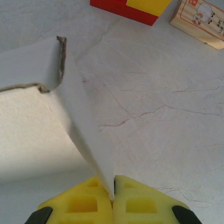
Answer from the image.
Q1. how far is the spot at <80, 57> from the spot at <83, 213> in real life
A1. 0.150m

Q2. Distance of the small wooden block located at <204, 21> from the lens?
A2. 0.183m

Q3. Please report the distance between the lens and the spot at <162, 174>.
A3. 0.193m

